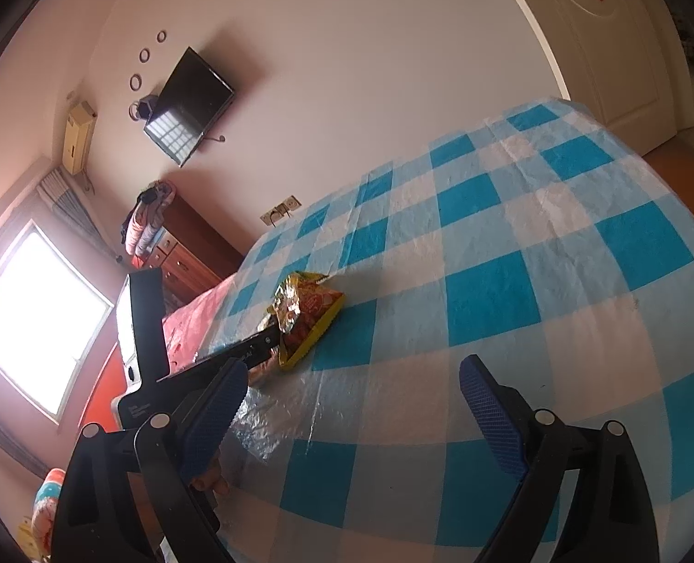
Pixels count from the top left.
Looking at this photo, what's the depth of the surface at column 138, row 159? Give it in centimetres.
160.0 cm.

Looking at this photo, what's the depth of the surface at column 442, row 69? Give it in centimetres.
90.7 cm.

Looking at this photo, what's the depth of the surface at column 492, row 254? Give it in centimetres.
17.1 cm.

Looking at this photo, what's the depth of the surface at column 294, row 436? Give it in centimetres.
18.2 cm.

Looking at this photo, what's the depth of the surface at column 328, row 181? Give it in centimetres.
152.8 cm.

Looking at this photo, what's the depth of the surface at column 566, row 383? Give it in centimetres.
9.5 cm.

